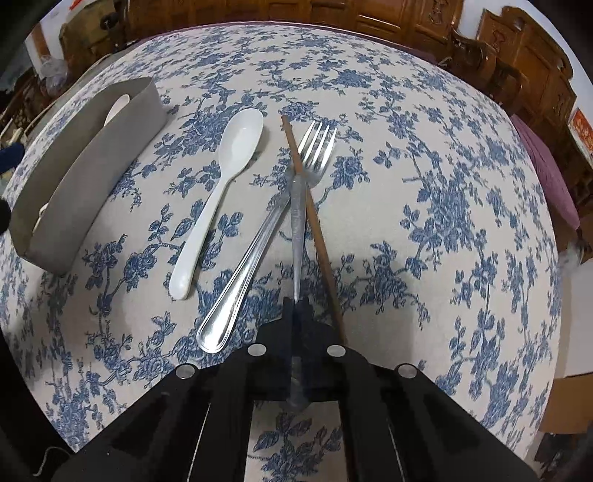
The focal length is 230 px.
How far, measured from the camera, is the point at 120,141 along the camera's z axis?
14.1 centimetres

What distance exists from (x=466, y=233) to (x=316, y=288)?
139 millimetres

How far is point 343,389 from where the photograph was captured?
64 millimetres

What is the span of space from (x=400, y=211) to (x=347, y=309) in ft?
0.274

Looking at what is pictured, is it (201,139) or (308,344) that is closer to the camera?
(308,344)

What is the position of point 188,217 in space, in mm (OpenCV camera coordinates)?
(-76, -23, 148)

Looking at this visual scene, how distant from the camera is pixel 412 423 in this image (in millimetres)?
45

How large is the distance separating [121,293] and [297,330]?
0.127 meters

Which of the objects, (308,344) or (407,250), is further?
(407,250)

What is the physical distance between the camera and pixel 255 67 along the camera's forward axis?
235mm

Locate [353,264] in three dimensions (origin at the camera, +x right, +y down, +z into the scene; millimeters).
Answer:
(37, 9, 140)

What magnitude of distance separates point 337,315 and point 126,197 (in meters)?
0.191

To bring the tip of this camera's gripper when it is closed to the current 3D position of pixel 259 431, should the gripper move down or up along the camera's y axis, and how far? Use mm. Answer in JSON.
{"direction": "down", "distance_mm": 69}

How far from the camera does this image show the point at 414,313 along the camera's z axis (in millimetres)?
130

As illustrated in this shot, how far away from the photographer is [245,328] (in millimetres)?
124

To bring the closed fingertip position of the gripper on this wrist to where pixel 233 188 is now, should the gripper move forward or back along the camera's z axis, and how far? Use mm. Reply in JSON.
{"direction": "forward", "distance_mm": 29}

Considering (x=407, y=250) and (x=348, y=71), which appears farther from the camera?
(x=348, y=71)

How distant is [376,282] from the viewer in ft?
0.450

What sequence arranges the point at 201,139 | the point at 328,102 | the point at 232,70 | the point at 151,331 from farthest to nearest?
the point at 232,70
the point at 328,102
the point at 201,139
the point at 151,331

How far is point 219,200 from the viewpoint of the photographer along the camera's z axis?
151mm

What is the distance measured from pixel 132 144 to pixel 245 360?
21.1 cm

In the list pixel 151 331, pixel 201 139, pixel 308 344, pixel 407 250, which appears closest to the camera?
pixel 308 344

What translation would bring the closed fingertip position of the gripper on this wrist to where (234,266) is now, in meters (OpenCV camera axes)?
(-0.038, -0.027, 0.008)

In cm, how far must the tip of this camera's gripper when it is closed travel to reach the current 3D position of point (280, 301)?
1.2

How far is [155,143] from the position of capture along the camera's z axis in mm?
177

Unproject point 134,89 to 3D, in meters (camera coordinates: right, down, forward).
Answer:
(-0.183, -0.183, 0.161)

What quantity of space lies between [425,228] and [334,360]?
128 mm
